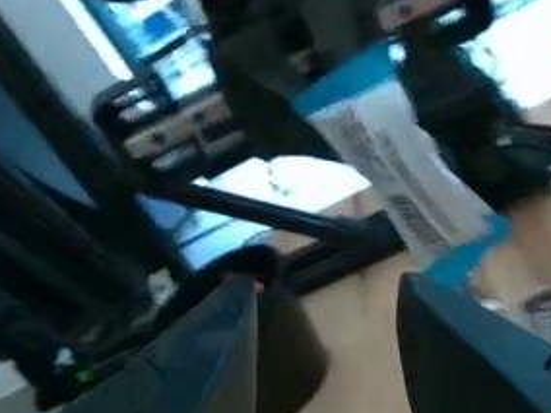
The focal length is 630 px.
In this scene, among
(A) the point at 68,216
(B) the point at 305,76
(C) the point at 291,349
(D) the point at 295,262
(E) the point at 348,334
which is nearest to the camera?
(B) the point at 305,76

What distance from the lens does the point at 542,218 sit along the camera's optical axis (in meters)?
0.60

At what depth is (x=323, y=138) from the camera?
22.5cm

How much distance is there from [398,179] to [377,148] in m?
0.01

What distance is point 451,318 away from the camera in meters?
0.09

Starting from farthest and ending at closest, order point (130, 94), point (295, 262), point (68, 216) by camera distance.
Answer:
point (68, 216) → point (295, 262) → point (130, 94)

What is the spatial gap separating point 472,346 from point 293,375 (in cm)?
49.9

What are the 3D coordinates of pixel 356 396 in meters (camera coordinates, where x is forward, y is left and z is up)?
(0.547, -0.070, -0.164)

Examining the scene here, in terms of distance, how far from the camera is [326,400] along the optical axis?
22.14 inches

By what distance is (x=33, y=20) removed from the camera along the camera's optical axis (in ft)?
11.53

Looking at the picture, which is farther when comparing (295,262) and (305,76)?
(295,262)

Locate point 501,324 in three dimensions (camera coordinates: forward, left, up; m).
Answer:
(0.085, -0.030, -0.016)

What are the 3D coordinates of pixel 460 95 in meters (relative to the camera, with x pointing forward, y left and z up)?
(0.582, -0.172, 0.103)

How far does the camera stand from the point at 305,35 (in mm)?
264

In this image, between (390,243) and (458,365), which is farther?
(390,243)

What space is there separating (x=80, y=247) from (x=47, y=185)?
0.34m

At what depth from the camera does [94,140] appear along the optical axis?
66.2cm

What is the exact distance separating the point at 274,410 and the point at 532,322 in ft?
0.76

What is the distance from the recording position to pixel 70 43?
3.61m

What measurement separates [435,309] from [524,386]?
24 millimetres

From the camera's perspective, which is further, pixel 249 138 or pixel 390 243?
pixel 390 243

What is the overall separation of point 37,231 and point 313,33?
2959 millimetres

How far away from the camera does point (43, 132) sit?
0.65 m
